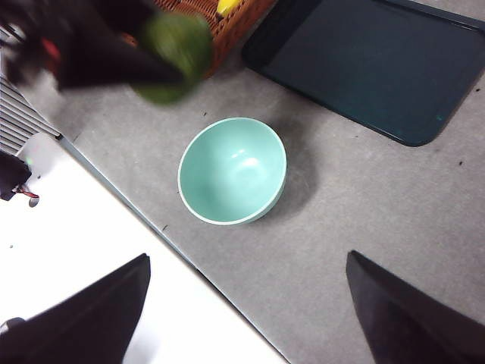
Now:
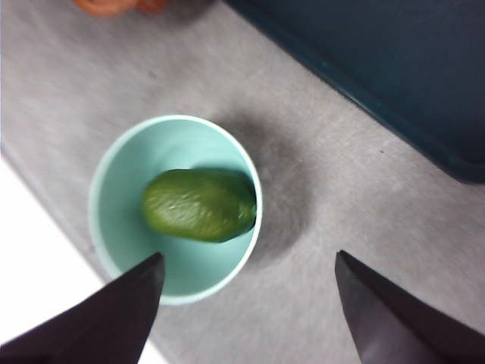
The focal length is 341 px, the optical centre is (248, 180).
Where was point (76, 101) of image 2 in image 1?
[153, 135]
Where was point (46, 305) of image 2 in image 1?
hidden
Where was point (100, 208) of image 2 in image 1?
[181, 177]
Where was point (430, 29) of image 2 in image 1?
[373, 67]
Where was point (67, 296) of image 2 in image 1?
hidden
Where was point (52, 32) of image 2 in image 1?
[137, 97]
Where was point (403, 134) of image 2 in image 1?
[367, 123]
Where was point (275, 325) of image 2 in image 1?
[300, 257]
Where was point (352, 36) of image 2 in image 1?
[329, 76]
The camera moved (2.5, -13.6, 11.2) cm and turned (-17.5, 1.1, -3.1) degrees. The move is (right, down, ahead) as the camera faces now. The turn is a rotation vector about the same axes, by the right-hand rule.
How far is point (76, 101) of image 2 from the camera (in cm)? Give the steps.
Same point in image 1: (153, 135)
Lens distortion: small
With the camera's turn undone = (153, 135) rotated by (17.5, -1.1, 3.1) degrees = (142, 14)
Shift in y = 14 - 101 = -87 px
Pixels from centre = 14 - 180 = -166 px
Depth = (focal length × move down - pixels from centre × move ahead) / shift = (341 × (-13.6) - (-166) × 11.2) / (-87) = (-4637.6 - (-1859.2)) / (-87) = -2778.4 / (-87) = 31.9 cm
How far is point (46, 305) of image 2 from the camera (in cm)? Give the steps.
Same point in image 1: hidden, so can't triangulate
Depth by eye ≈ 30.9 cm
